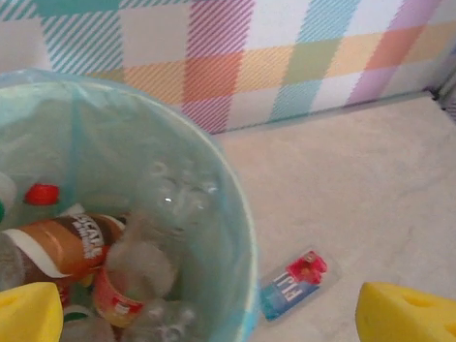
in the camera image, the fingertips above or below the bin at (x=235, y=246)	below
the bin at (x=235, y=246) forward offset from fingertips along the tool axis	5.3 in
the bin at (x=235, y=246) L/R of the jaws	right
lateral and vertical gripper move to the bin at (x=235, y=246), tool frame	right: 0.8 in; down: 3.6 in
